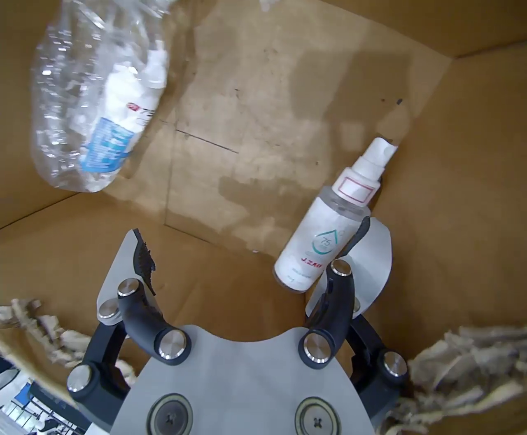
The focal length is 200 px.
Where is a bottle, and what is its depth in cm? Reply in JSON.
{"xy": [335, 215], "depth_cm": 14.4}
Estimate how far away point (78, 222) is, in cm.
20.4
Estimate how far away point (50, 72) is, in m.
0.126
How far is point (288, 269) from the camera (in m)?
0.176
